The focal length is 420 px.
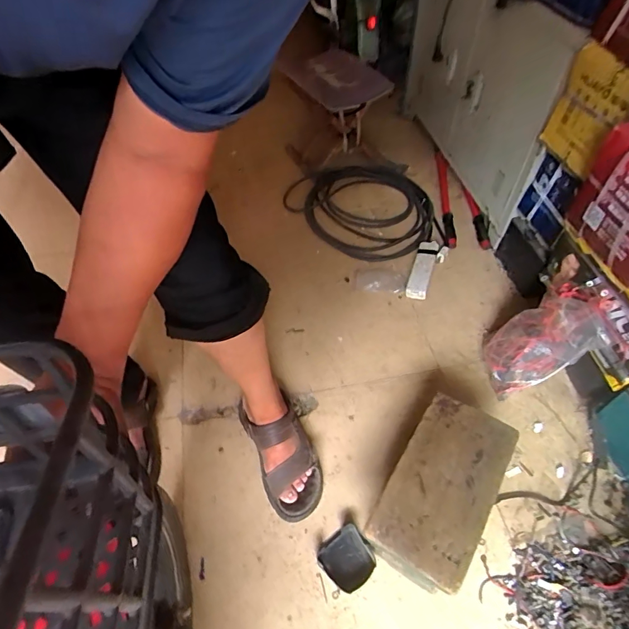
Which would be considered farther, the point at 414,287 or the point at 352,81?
the point at 352,81

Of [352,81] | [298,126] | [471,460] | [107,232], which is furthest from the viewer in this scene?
[298,126]

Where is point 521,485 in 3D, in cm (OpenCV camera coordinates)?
(42.3, 34.9, 85.3)

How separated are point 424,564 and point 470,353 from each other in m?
0.507

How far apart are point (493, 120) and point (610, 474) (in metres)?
0.873

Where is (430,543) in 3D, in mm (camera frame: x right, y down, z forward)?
(180, 355, 646)

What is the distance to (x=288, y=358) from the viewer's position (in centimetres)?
100.4

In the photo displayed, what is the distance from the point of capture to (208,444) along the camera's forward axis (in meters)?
0.888

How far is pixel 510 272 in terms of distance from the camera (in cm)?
117.8

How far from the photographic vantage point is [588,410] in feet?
3.104

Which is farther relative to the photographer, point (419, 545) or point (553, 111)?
point (553, 111)

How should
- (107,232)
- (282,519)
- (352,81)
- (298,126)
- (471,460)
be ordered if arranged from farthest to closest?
(298,126)
(352,81)
(282,519)
(471,460)
(107,232)

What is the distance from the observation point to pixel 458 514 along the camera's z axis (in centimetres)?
67.5

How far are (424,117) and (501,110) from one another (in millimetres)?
426

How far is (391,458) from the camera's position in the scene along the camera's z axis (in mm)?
863

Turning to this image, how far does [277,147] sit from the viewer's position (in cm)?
153.9

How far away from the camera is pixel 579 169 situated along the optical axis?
80.2cm

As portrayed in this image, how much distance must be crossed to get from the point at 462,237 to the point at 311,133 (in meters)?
0.644

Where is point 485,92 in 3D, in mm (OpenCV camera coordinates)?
(448, -581, 1091)

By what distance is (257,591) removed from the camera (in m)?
0.730

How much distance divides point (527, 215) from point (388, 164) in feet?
1.994

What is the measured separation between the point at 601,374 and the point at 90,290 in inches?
38.39

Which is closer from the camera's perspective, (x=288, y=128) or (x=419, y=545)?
(x=419, y=545)
